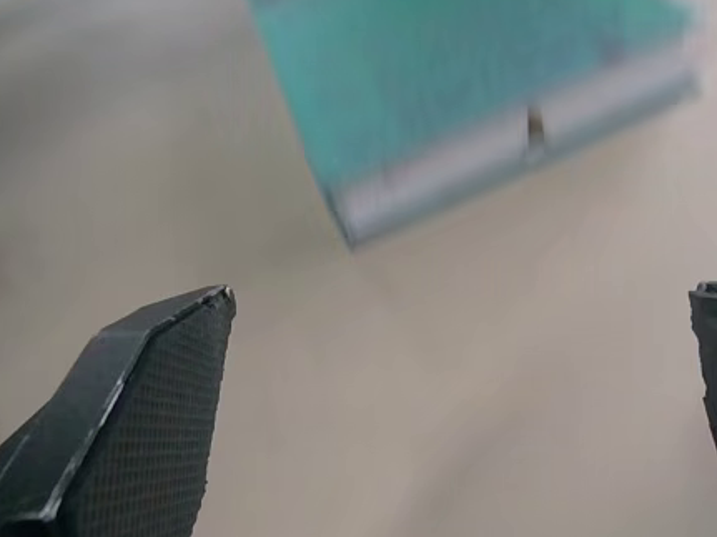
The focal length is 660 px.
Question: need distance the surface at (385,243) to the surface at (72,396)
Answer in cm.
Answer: Roughly 20 centimeters.

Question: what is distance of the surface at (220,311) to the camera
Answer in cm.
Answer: Roughly 10 centimeters.

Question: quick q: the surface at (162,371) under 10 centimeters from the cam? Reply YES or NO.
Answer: YES.

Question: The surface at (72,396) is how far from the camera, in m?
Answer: Roughly 0.07 meters.

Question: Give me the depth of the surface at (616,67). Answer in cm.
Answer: Roughly 23 centimeters.

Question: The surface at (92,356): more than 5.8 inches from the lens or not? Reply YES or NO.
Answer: NO.

